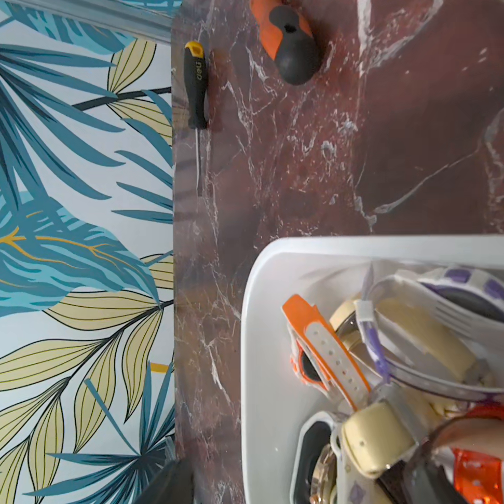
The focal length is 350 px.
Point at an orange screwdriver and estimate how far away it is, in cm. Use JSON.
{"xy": [286, 33], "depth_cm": 20.9}
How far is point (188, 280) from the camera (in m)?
0.53
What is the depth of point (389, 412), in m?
0.12
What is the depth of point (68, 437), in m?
0.64
